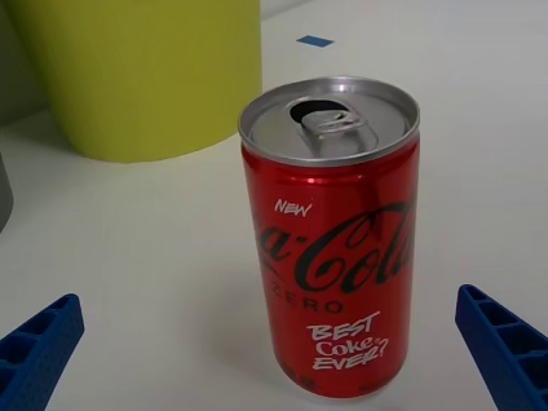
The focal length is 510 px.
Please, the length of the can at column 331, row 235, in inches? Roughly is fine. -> approximately 4 inches
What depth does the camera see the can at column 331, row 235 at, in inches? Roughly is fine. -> approximately 5 inches
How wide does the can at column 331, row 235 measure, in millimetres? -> approximately 48 millimetres
